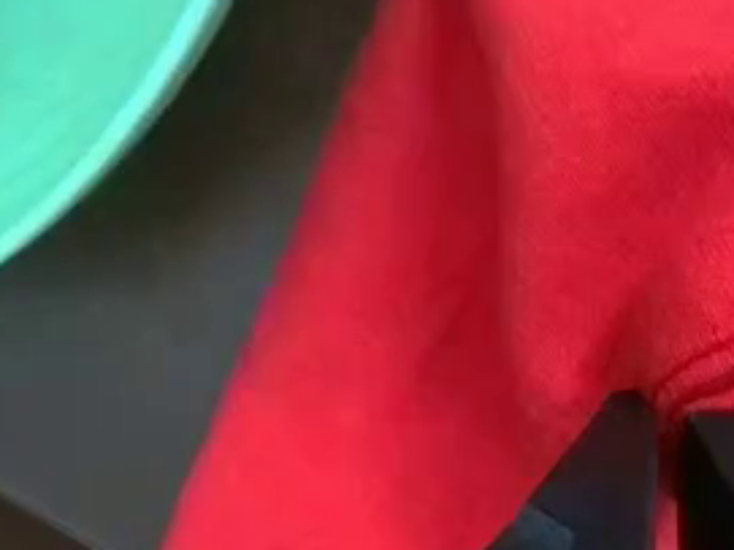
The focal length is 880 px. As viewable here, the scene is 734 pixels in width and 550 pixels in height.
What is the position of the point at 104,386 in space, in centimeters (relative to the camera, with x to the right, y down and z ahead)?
(-5.3, 2.3, 20.0)

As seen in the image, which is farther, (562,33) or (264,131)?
(264,131)

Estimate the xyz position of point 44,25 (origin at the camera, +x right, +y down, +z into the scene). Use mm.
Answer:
(-59, -47, 183)

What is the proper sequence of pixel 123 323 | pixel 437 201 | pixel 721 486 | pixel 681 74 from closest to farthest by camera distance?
pixel 721 486
pixel 681 74
pixel 437 201
pixel 123 323

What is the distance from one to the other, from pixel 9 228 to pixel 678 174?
0.101 meters

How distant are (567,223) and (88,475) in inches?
5.31

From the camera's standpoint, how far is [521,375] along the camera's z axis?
118mm

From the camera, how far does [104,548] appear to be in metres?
0.206

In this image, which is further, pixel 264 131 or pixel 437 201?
pixel 264 131

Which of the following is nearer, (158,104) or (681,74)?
(681,74)

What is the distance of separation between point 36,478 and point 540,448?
13.1 centimetres

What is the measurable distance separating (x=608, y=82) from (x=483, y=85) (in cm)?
2.1

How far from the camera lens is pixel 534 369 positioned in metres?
0.115

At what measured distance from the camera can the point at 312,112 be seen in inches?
6.82

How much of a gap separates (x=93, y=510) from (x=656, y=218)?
148 mm

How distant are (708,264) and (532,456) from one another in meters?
0.040

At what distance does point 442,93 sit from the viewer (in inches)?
5.17

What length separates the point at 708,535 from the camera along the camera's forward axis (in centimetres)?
7.5

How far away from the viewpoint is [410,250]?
0.136 metres

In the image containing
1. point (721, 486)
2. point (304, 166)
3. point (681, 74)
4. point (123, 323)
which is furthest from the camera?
point (123, 323)

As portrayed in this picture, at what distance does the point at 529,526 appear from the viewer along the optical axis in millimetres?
68

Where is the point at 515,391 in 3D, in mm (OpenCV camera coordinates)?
(21, 16, 121)

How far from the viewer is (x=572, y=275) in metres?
0.111
